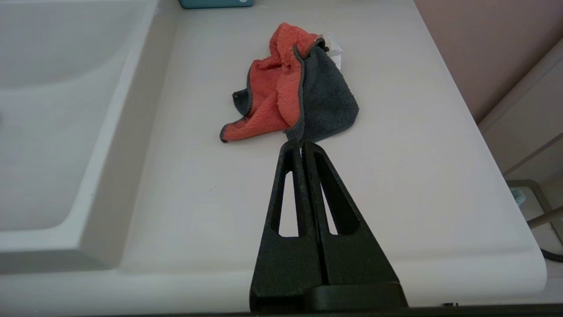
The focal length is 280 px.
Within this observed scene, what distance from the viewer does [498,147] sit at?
69.8 centimetres

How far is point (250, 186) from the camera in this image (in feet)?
0.954

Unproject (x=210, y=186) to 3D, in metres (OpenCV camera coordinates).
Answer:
(-0.075, 0.028, 0.291)

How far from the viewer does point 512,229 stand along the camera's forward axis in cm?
25.9

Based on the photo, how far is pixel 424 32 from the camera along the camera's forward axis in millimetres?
405

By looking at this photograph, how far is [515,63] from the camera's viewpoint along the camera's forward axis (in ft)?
1.997

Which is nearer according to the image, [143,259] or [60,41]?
[143,259]

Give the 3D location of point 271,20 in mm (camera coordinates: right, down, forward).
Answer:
(-17, -210, 426)

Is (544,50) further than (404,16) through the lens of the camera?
Yes

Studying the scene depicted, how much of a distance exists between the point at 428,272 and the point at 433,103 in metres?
0.200

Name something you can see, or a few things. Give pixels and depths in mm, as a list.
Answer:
- towel (290, 93): 304 mm

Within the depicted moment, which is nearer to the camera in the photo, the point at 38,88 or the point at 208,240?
the point at 208,240

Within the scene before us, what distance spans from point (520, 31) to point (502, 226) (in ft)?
1.632

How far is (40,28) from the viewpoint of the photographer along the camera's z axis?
0.394 meters

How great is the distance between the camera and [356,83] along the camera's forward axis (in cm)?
35.9

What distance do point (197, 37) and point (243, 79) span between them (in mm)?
115

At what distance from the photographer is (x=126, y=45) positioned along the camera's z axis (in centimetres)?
40.4

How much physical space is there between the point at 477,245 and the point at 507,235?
0.101 ft
